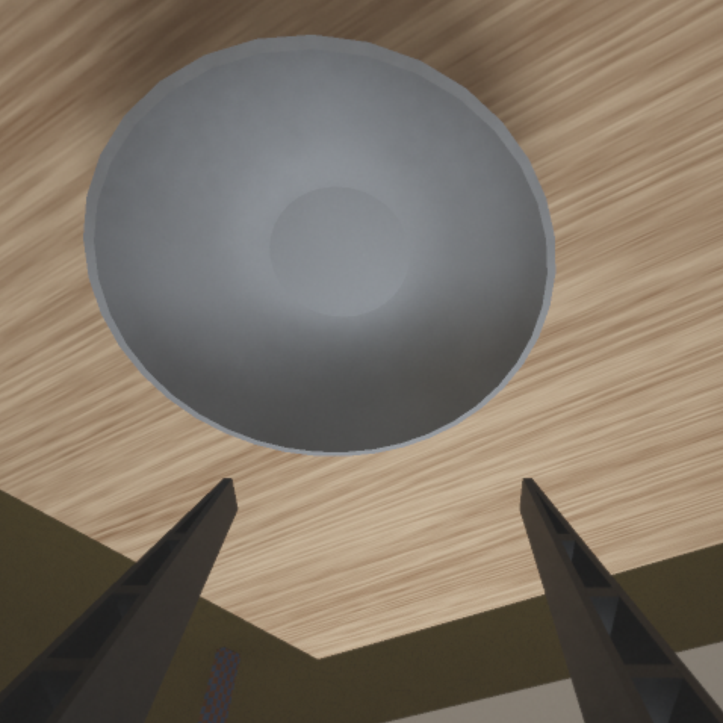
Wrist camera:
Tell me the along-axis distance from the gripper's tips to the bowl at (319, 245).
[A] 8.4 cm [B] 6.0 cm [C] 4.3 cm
[A]
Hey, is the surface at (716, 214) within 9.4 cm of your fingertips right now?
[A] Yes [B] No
[B]
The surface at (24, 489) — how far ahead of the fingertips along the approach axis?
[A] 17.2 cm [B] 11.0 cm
[B]
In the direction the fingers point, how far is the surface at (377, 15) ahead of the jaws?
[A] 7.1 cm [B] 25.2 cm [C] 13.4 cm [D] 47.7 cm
[A]
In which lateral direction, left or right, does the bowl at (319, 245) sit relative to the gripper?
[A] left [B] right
[A]
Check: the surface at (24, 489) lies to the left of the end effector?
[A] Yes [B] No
[A]
